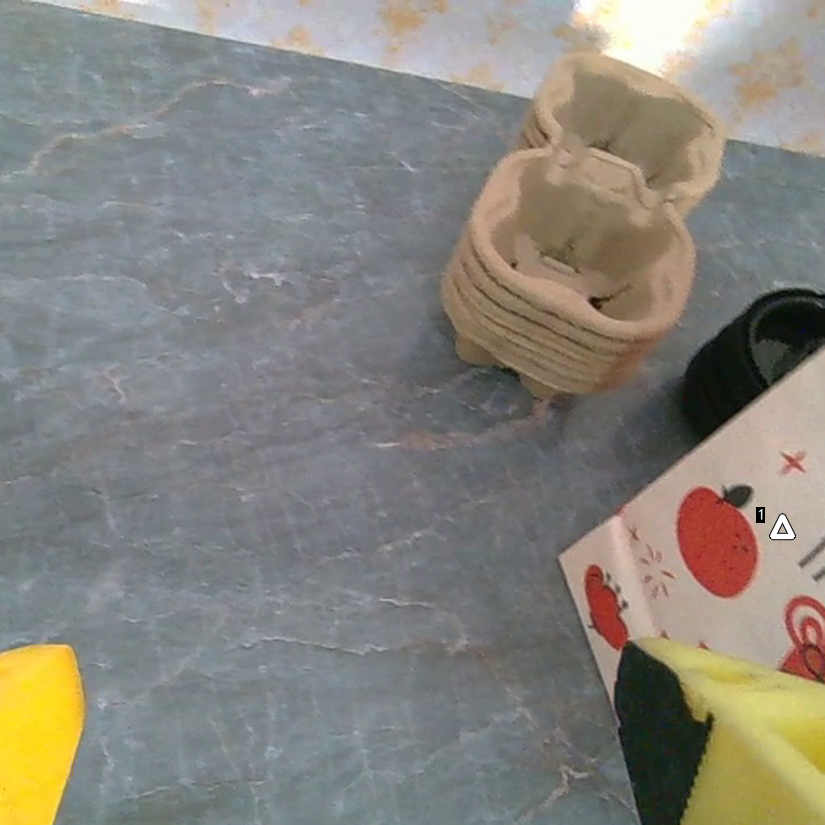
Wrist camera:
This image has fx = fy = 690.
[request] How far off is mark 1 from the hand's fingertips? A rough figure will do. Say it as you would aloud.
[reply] Seventeen centimetres
